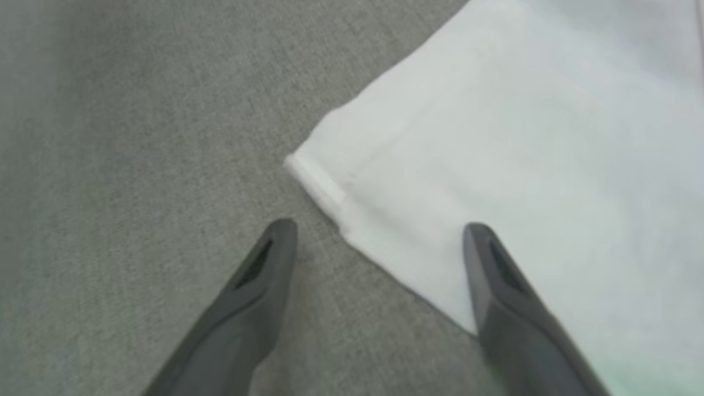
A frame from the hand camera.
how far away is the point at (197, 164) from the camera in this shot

12.8 centimetres

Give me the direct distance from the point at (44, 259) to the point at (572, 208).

14.6 centimetres

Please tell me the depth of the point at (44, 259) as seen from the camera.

12.6 centimetres

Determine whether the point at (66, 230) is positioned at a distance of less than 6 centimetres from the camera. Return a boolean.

false

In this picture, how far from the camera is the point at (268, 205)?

11.8 centimetres

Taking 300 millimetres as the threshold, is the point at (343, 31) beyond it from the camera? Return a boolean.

false

